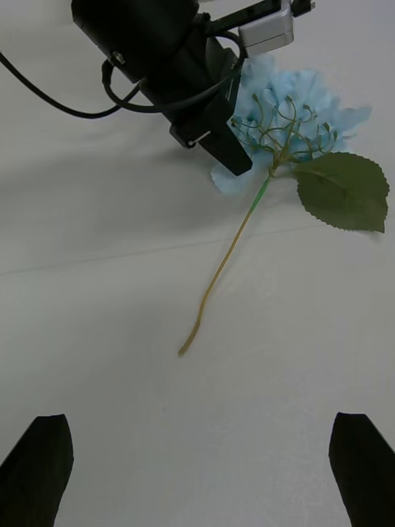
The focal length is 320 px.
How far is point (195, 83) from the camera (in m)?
0.268
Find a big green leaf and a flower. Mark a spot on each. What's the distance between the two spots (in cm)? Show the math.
Big green leaf: at (341, 191), depth ≈ 34.8 cm
Flower: at (265, 109), depth ≈ 33.2 cm
Difference in the image plane ≈ 11.9 cm
Depth difference = 34.8 - 33.2 = 1.6 cm
Total distance = sqrt(difference in the image plane^2 + depth difference^2) = sqrt(11.9^2 + 1.6^2) = 12.0 cm
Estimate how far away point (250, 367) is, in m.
0.303
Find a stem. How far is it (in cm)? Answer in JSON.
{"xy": [265, 185], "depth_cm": 37.5}
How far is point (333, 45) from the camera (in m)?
0.455
